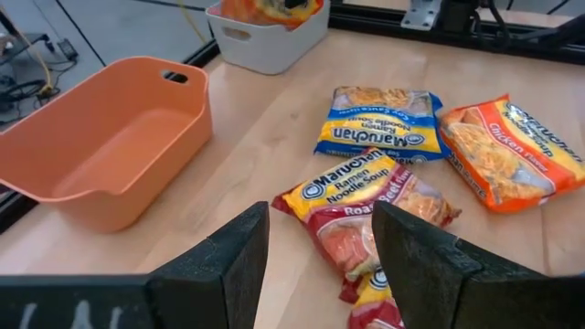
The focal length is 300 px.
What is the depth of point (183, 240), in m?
0.285
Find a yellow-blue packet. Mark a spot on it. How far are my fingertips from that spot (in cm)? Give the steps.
Where the fingertips would meet: at (322, 218), depth ≈ 11.0 cm
Yellow-blue packet: at (379, 123), depth ≈ 33.1 cm
Forward = object depth - fingertip depth = 33.1 - 11.0 = 22.1 cm
Right of the fingertips ≈ 8.5 cm
Down from the fingertips ≈ -6.8 cm
Total distance = √(forward² + right² + down²) = √(22.1² + 8.5² + (-6.8)²) = 24.6 cm
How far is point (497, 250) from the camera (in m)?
0.260
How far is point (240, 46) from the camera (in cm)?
45.4
